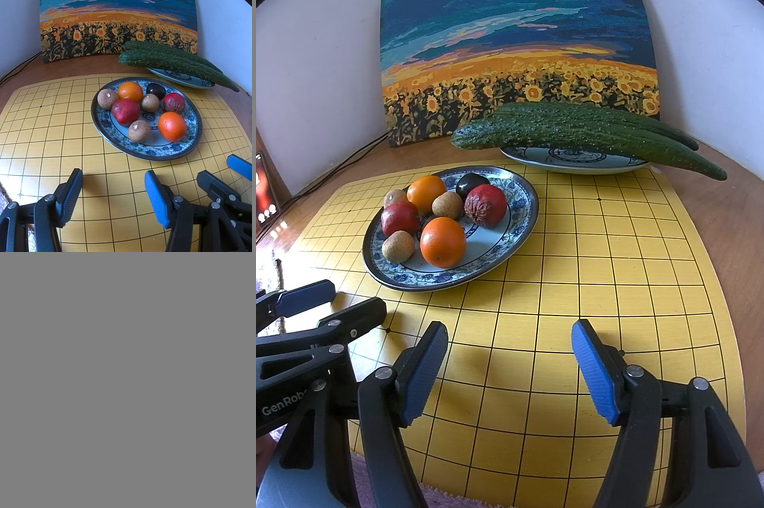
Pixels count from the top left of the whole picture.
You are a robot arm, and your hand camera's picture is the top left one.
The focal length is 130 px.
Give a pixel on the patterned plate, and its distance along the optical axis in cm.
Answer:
(194,141), 14.4 cm

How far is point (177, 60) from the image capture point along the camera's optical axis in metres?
0.21

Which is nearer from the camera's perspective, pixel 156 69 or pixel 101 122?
pixel 101 122

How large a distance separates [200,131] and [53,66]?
34.4cm

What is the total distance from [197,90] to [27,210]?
12.64 inches

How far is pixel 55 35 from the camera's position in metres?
0.26

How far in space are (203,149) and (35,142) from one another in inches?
8.61

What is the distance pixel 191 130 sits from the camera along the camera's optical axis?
163 millimetres

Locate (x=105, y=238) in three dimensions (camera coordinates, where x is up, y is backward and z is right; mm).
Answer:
(-96, -84, -16)

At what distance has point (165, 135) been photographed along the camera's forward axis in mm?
139

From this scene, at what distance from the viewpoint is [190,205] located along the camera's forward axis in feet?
0.21

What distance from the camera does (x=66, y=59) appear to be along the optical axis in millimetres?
308

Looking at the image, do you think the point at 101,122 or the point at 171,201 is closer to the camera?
the point at 171,201

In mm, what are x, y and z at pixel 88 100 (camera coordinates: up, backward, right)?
(39, -192, -55)

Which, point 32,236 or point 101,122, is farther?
point 101,122

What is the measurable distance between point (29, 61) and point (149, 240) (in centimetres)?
50.7

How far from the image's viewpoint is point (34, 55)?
1.021 ft

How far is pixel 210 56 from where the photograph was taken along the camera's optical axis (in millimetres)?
404
